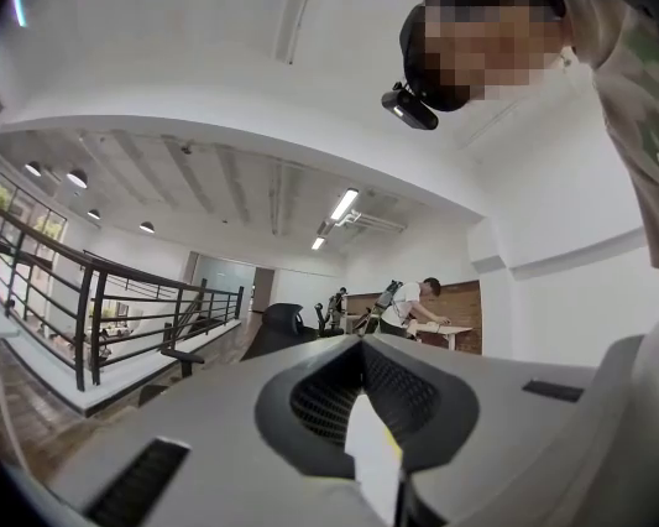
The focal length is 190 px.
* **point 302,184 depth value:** 350.3 cm
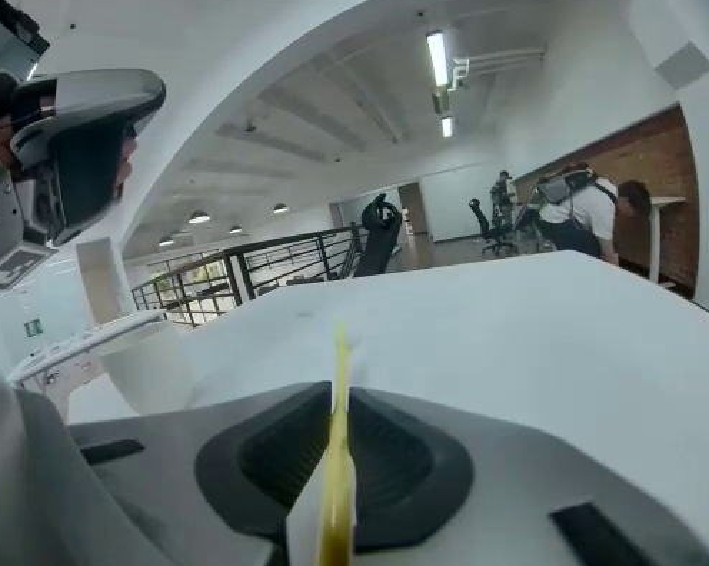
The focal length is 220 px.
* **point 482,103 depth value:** 307.5 cm
